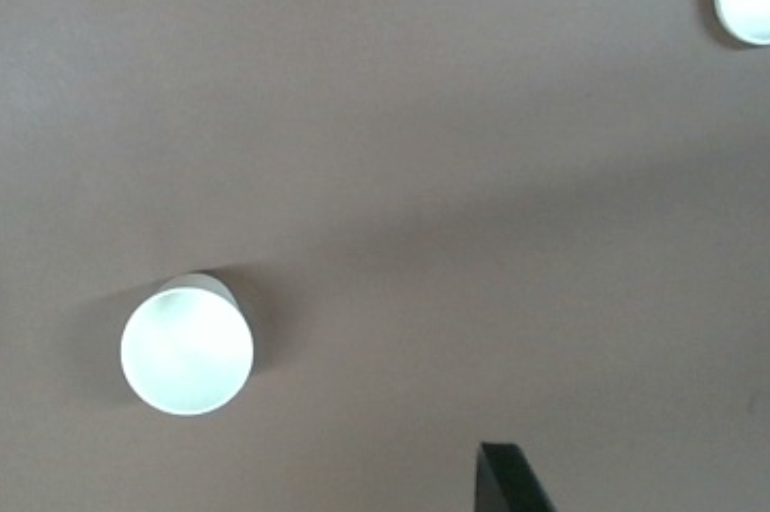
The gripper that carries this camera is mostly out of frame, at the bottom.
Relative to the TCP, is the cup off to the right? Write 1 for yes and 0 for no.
0

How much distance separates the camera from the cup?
Approximately 48.2 centimeters.

